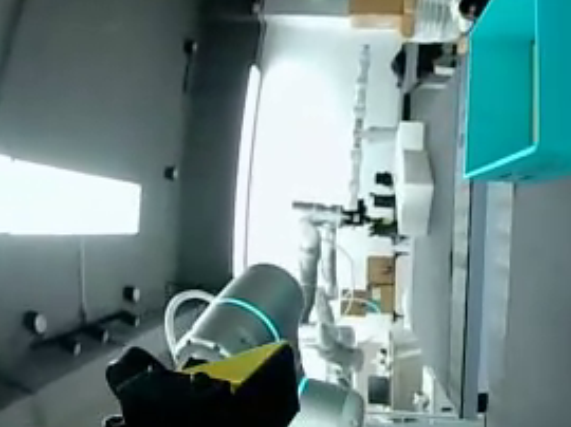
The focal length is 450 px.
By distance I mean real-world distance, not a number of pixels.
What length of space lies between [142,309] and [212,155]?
185.6cm

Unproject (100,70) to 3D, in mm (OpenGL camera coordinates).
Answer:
(-1657, 1109, -3421)

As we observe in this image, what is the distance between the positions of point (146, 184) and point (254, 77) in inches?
67.78

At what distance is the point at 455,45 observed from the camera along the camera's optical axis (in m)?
3.188

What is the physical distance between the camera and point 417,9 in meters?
2.519

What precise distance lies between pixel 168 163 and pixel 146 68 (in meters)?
1.097

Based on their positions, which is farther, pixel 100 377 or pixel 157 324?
pixel 157 324

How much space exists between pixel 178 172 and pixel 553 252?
4789 mm

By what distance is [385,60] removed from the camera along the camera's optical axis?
4478 millimetres

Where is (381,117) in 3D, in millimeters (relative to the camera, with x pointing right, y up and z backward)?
(978, 1001, -4470)

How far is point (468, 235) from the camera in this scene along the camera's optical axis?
1289mm

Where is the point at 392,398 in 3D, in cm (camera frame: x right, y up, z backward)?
(93.6, -183.4, -404.6)

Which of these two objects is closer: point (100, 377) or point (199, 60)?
point (100, 377)

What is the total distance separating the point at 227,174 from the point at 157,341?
199.3 cm

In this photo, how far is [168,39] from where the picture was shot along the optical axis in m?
4.388

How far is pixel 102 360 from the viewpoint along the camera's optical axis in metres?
3.019

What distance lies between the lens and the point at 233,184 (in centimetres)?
501.7

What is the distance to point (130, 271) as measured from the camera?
13.872ft

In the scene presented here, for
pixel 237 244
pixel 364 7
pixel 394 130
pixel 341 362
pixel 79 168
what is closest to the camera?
pixel 341 362

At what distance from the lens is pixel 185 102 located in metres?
4.981

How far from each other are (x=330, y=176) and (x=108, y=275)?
2.502 m

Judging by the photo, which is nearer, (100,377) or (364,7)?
(364,7)

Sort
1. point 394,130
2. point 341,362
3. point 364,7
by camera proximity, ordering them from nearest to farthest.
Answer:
point 341,362 → point 364,7 → point 394,130
